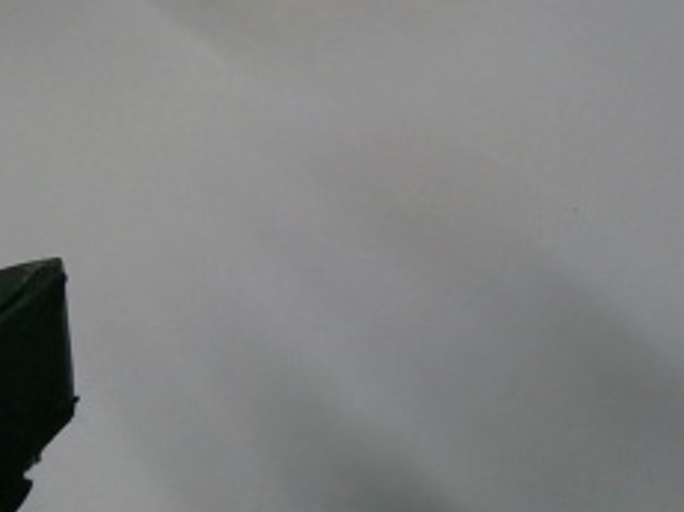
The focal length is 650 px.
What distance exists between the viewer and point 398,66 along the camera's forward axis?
23.4 cm

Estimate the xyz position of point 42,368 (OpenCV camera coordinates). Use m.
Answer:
(-0.038, 0.014, 0.081)

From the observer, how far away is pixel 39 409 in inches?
3.17

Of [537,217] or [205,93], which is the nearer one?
[537,217]

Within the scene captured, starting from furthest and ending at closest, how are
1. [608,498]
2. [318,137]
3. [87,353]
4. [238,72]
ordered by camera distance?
[238,72]
[318,137]
[87,353]
[608,498]

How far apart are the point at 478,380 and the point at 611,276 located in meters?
0.05

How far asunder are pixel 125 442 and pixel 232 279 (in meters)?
0.05

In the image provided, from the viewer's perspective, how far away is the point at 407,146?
0.701 ft

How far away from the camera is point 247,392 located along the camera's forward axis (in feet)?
0.56

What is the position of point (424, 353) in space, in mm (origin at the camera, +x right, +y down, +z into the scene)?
(22, 26, 174)

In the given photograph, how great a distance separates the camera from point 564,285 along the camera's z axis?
0.18m

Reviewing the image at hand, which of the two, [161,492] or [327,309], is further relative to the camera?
[327,309]

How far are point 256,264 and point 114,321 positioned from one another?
4.4 centimetres

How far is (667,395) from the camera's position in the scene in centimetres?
16.2

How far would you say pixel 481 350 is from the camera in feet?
0.57

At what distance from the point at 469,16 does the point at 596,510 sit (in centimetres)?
18.0

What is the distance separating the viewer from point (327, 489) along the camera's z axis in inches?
6.17

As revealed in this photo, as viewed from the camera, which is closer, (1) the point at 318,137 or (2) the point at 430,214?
(2) the point at 430,214

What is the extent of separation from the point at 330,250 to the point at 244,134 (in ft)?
0.19

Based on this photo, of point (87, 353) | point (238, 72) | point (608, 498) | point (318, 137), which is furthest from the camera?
point (238, 72)

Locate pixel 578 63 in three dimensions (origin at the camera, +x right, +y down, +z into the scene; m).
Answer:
(0.084, -0.069, 0.229)

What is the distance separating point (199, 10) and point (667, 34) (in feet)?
0.59

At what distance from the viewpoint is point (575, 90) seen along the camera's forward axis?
22.2 cm
